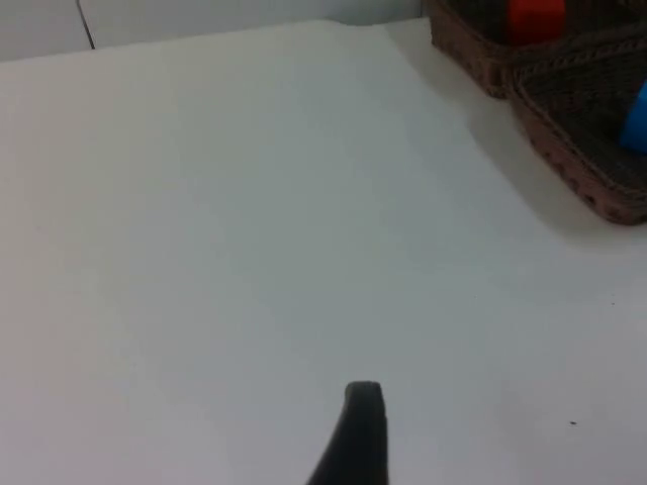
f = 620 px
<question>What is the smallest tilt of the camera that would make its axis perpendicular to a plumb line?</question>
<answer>roughly 48°</answer>
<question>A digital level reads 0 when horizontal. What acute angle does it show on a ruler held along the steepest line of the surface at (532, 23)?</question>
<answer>roughly 88°</answer>
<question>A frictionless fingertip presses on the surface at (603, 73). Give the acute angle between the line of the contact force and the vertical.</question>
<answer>roughly 75°</answer>
